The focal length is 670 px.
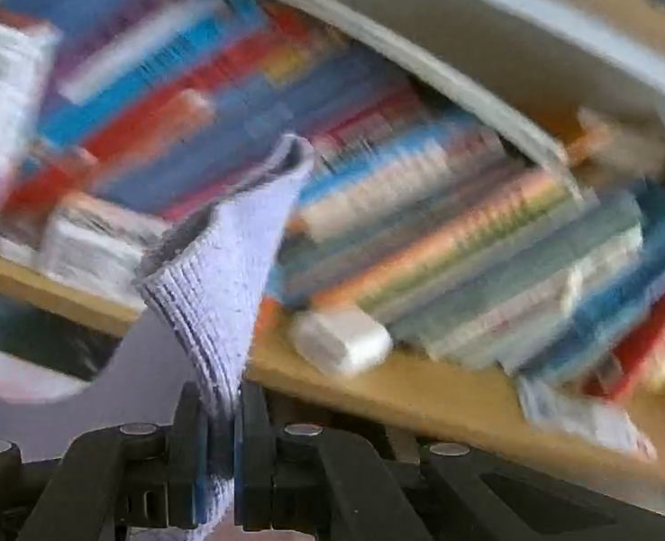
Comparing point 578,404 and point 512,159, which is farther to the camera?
point 578,404

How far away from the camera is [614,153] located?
46.7cm

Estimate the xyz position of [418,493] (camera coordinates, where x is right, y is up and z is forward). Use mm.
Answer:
(13, -31, 91)

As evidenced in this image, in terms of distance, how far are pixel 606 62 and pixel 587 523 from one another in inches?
21.33

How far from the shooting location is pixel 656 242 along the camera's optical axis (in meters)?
0.471

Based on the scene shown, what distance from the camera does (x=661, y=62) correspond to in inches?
17.11

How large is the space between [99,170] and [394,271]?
20.5 centimetres

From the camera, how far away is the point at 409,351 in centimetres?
47.8

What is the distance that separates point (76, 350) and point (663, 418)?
0.497m

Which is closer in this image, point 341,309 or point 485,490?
point 485,490

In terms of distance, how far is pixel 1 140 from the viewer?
0.344 m

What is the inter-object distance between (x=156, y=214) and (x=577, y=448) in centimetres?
33.5

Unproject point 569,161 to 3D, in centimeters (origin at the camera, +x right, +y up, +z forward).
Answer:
(16.5, 7.2, 44.2)

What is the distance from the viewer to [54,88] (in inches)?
14.99

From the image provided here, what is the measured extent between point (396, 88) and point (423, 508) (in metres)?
0.340

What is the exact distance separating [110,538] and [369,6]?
522 mm

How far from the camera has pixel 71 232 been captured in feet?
1.209

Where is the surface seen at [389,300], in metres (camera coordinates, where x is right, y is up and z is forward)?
(0.039, -0.021, 0.461)

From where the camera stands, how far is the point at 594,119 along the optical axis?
0.470 m

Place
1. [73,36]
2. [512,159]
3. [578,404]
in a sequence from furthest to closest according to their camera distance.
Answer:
[578,404]
[512,159]
[73,36]

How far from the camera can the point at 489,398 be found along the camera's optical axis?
1.546 feet

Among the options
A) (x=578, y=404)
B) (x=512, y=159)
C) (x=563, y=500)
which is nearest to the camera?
(x=563, y=500)

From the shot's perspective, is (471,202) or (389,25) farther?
(389,25)
